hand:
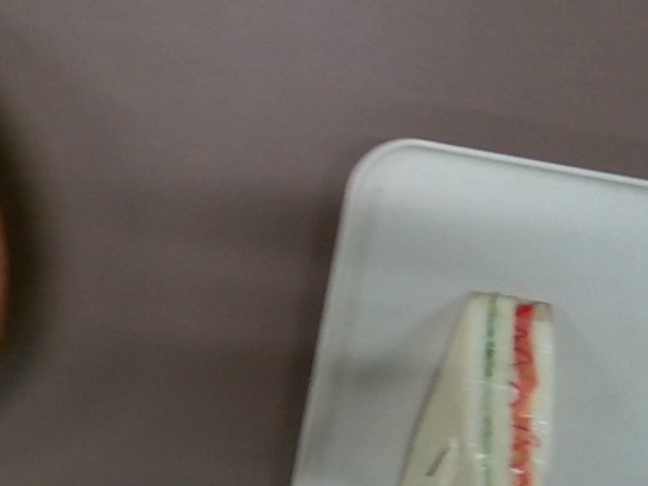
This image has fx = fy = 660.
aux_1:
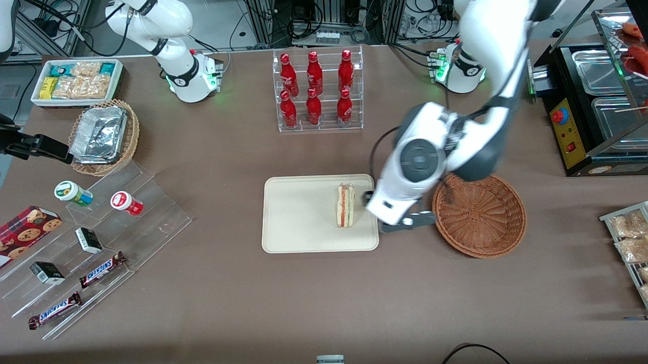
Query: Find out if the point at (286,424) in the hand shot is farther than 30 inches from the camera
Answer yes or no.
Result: no
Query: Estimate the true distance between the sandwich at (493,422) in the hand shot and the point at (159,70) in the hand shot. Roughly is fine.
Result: 10 inches
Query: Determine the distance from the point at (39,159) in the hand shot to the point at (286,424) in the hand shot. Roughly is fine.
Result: 9 inches
